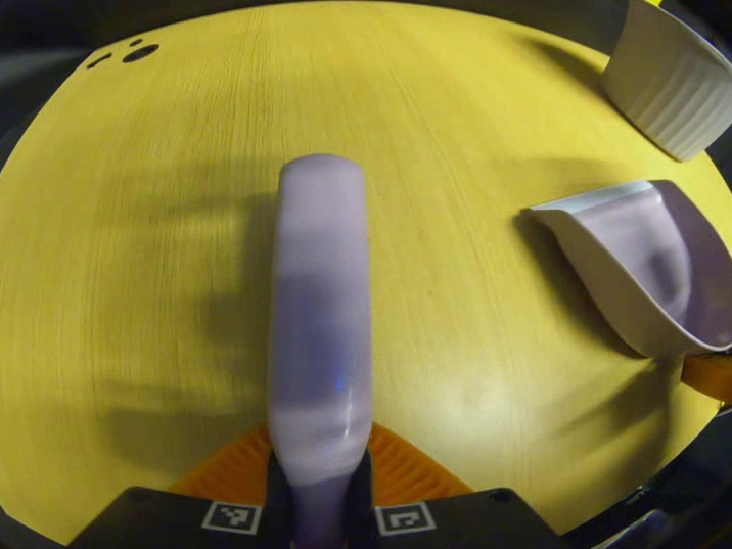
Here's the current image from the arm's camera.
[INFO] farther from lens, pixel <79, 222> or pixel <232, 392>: pixel <79, 222>
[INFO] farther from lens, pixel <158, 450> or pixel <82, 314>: pixel <82, 314>
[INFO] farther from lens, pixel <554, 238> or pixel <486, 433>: pixel <554, 238>
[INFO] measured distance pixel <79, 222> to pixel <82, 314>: 90 millimeters
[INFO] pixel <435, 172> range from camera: 216 millimeters
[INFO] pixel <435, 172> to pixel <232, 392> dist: 203 millimeters
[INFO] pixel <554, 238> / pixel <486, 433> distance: 152 millimeters
